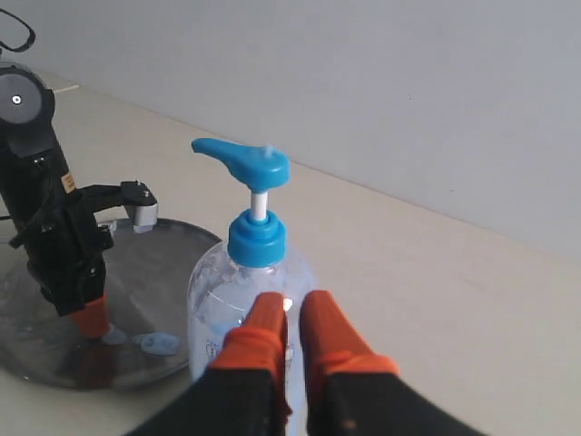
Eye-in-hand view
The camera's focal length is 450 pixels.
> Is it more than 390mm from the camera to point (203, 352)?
no
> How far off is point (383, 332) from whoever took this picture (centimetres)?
Maybe 49cm.
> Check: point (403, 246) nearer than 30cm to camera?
no
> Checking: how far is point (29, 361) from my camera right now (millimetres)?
Close to 422mm.
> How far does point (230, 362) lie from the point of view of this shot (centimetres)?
Roughly 8cm from the viewpoint.
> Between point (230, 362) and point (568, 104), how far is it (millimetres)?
Estimated: 607mm.
